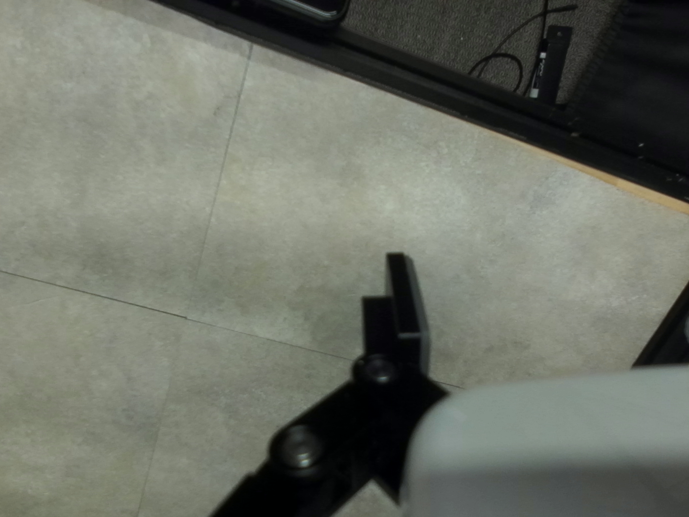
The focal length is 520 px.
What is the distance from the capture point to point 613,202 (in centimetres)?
29.9

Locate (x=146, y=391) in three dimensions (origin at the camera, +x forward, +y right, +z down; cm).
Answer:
(34.9, -13.1, 8.9)

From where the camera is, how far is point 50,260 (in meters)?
0.31

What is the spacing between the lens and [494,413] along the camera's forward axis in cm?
7.5

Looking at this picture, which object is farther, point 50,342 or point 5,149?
point 50,342

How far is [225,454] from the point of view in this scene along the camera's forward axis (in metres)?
0.38

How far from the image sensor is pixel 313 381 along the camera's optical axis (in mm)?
350

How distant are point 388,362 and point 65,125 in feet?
0.80

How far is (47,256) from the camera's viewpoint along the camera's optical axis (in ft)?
1.00

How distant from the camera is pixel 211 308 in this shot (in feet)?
1.06

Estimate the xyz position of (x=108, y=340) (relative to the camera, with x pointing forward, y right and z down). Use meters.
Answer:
(0.332, -0.148, 0.052)

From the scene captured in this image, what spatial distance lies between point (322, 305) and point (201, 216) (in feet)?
0.30

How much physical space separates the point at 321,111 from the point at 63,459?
0.30 metres

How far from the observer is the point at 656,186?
29.7cm

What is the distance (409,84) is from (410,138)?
28 mm

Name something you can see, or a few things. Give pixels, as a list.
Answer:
- black strip (553,62)
- thin cable (520,68)

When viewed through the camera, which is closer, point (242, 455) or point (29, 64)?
point (29, 64)

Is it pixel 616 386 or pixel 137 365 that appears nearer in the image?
pixel 616 386
